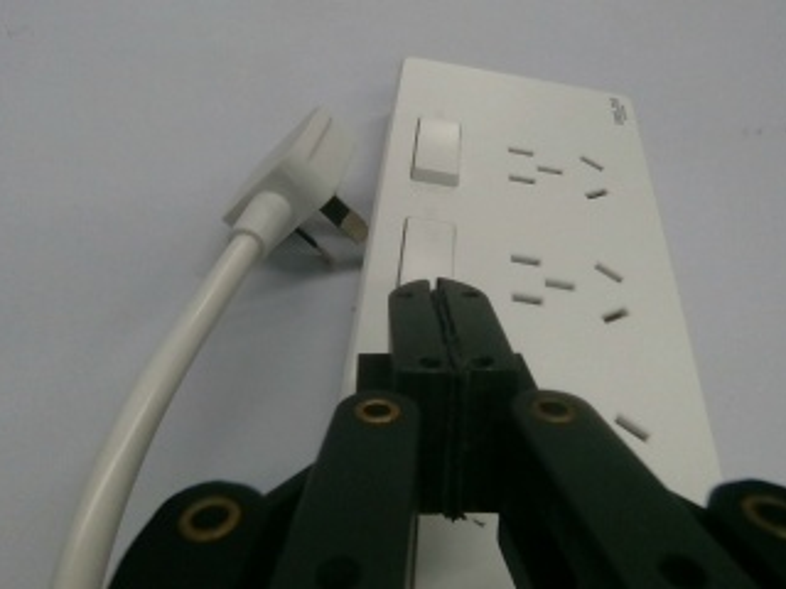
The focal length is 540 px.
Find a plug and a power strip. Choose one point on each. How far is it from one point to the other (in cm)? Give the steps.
Plug: at (288, 187), depth: about 13.7 cm
Power strip: at (517, 204), depth: about 15.5 cm
Offset across the image: about 6.3 cm
Depth offset = 15.5 - 13.7 = 1.8 cm
Distance = sqrt(offset across the image^2 + depth offset^2) = sqrt(6.3^2 + 1.8^2) = 6.6 cm
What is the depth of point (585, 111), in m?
0.184
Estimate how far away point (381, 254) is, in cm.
13.9
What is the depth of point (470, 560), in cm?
8.2
